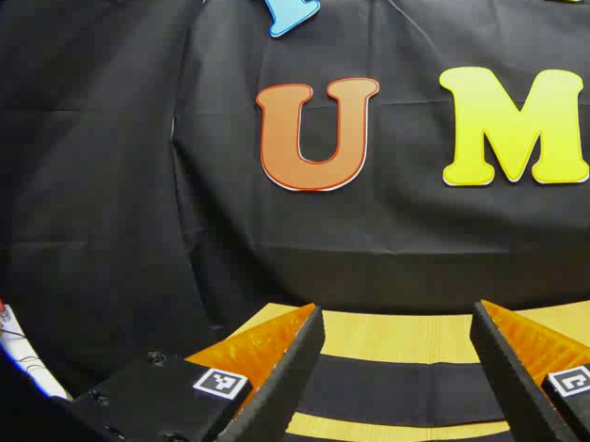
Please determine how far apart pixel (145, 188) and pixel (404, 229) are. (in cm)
69.1cm

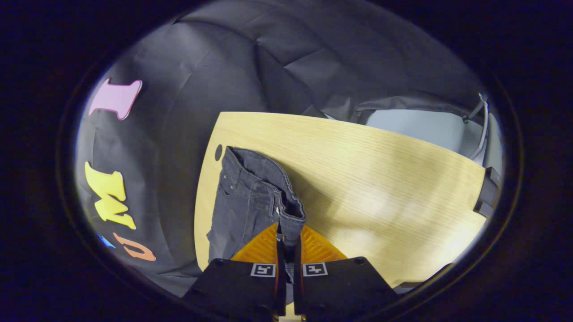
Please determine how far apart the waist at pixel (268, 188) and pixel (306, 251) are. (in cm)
13.7cm

